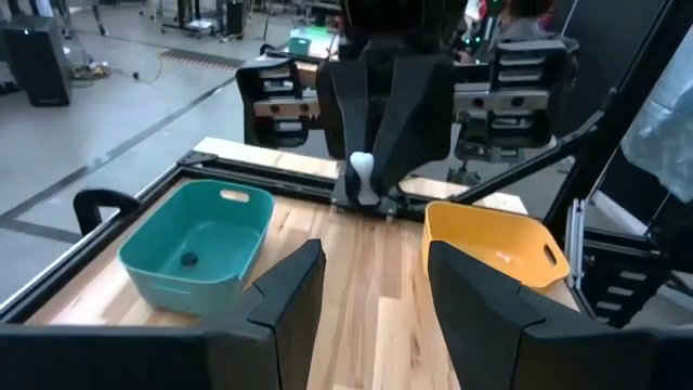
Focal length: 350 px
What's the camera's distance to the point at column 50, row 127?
About 264 cm from the camera.
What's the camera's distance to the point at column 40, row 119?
About 272 cm from the camera.
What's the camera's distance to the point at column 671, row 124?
About 212 cm from the camera.
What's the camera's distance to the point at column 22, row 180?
About 206 cm from the camera.
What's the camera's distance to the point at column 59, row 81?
About 290 cm from the camera.
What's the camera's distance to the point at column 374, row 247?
About 61 cm from the camera.
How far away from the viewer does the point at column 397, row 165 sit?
It's about 17 cm away.
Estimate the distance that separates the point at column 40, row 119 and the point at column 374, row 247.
roughly 331 cm
